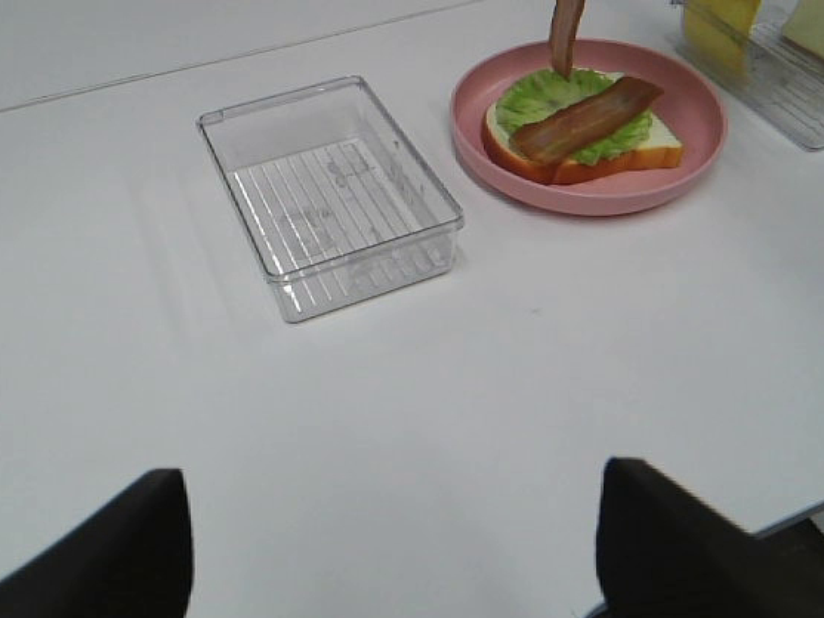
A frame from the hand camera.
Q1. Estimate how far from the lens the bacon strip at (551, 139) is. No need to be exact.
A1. About 541 mm

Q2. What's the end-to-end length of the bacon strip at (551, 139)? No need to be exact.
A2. About 121 mm

